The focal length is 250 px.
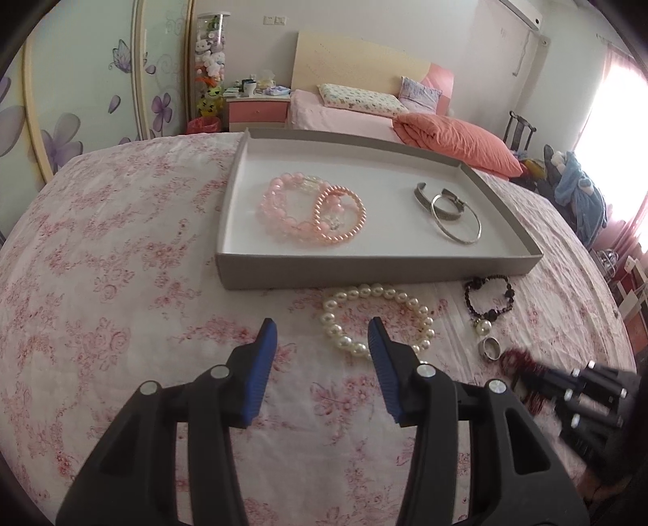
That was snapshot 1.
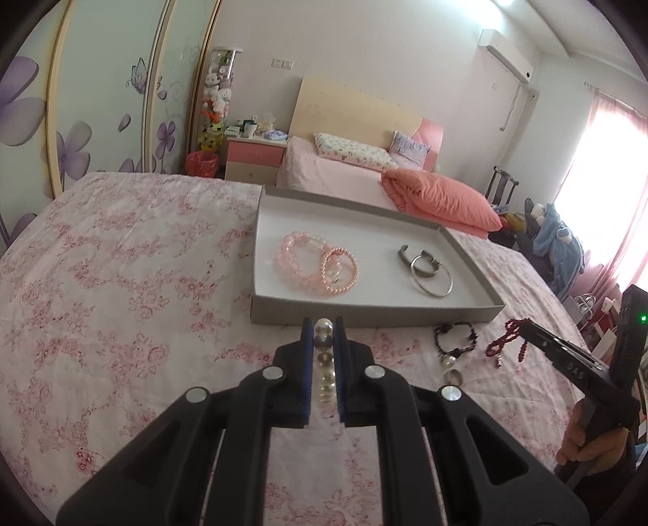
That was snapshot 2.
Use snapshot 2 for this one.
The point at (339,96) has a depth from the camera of 1.765 m.
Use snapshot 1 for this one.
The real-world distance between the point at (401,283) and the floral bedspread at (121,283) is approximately 0.214 m.
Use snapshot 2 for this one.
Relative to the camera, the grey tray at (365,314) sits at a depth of 0.212 m.
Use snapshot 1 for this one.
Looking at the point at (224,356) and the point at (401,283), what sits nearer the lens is the point at (224,356).
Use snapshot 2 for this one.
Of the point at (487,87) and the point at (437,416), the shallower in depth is the point at (437,416).
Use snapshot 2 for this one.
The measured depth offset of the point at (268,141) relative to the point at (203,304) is 1.492 m.
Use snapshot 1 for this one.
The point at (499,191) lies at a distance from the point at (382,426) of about 0.458 m.
